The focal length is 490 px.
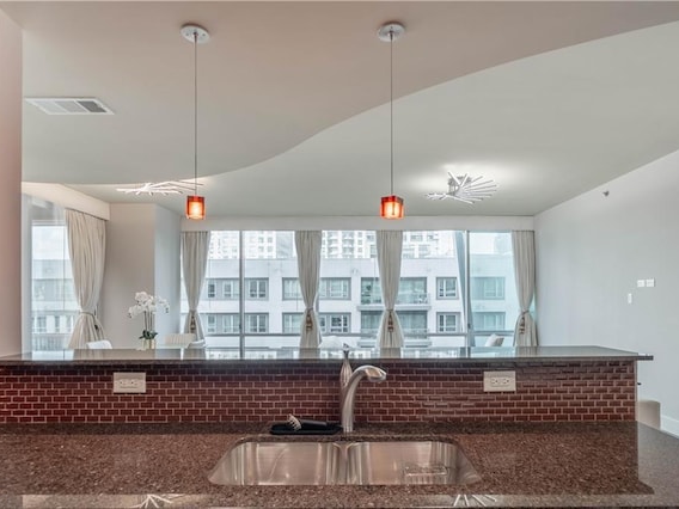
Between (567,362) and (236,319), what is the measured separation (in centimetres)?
686

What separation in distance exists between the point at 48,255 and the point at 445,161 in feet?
14.6

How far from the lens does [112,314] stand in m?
6.76

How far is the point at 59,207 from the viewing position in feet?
18.8

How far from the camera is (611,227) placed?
555 centimetres

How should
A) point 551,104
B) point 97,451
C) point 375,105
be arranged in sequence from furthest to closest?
point 551,104 > point 375,105 > point 97,451

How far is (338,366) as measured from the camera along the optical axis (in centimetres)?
179

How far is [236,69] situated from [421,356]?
1.53 m

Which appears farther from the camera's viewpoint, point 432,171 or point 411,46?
point 432,171

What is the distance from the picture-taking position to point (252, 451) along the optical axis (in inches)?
63.1

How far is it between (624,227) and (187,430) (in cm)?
520

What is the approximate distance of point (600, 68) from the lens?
106 inches

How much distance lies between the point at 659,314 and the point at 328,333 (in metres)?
4.77

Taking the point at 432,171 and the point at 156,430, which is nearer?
the point at 156,430

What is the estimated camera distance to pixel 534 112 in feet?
11.1

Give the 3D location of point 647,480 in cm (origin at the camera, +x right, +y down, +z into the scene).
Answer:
(77, 57, 120)

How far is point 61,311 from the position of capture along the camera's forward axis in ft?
18.9

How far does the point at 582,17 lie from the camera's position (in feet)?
5.96

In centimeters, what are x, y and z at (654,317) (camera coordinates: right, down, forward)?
(309, 62, 472)

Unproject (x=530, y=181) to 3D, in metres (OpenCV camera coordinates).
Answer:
(2.18, -0.84, 5.51)

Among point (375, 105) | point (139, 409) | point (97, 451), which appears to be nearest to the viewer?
point (97, 451)

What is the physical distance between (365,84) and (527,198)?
15.8ft

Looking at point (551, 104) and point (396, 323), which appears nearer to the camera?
point (551, 104)
